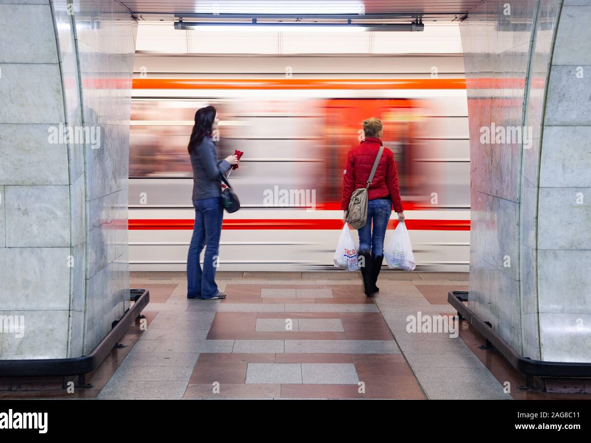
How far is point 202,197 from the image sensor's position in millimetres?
7429

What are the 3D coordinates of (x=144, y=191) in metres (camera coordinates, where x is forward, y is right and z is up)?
(9.05, -1.98, 0.40)

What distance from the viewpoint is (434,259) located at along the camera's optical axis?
923 centimetres

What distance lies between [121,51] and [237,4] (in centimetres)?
117

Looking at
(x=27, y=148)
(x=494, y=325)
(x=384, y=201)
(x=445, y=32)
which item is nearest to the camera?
(x=27, y=148)

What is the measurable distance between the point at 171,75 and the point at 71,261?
486 centimetres

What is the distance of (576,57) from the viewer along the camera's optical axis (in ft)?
15.1

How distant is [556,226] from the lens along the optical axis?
4.79 metres

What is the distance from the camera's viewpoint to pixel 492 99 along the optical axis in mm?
5776

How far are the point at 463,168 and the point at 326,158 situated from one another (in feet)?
5.95

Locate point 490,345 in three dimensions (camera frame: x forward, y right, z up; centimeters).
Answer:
(594, 167, -106)

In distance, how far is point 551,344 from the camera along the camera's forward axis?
188 inches

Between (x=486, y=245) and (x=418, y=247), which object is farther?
(x=418, y=247)

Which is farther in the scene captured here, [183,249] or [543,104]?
[183,249]

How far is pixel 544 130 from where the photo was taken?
471 cm

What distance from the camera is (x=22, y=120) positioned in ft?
15.2

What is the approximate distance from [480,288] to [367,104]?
12.1 feet

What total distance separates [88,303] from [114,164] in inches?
54.4

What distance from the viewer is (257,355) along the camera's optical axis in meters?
5.71

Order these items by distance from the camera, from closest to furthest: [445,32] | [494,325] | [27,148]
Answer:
[27,148] < [494,325] < [445,32]

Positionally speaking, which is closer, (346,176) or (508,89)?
(508,89)

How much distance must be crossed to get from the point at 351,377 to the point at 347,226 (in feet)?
8.91

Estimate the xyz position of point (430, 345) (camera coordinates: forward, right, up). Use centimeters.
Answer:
(601, 117, -108)
